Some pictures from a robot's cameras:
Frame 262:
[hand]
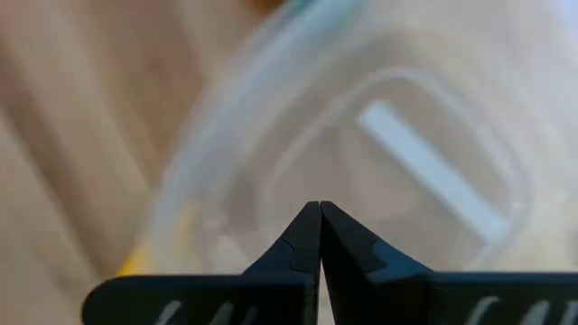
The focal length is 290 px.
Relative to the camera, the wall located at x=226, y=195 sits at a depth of 5 inches.
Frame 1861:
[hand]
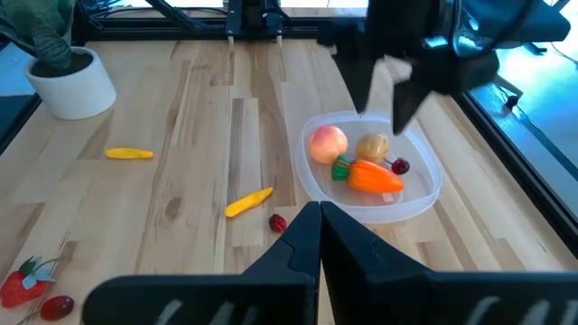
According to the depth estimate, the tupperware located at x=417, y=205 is 15 inches from the camera.
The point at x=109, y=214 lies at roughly 14 inches from the camera.
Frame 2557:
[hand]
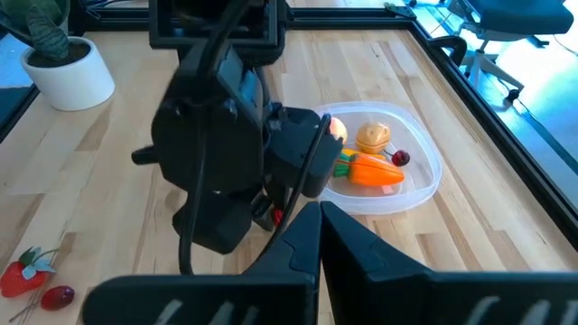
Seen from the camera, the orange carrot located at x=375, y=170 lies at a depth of 15 inches.
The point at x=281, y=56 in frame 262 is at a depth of 5 inches.
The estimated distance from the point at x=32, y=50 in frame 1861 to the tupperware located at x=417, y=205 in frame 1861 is 22 inches.
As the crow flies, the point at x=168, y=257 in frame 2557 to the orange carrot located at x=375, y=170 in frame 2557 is 10 inches.
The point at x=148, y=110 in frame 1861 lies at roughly 19 inches from the camera.
